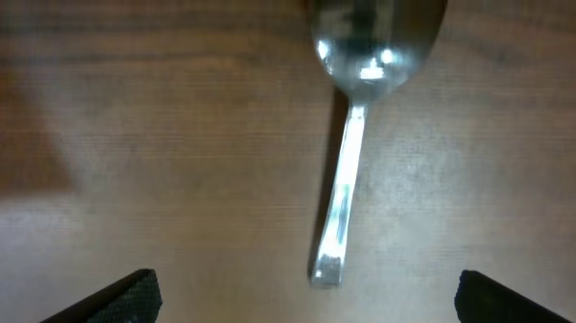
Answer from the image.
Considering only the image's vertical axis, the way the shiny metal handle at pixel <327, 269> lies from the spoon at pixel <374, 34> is down.
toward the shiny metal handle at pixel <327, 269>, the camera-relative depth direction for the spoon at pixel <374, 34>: farther
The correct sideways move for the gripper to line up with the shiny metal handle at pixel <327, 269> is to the right.
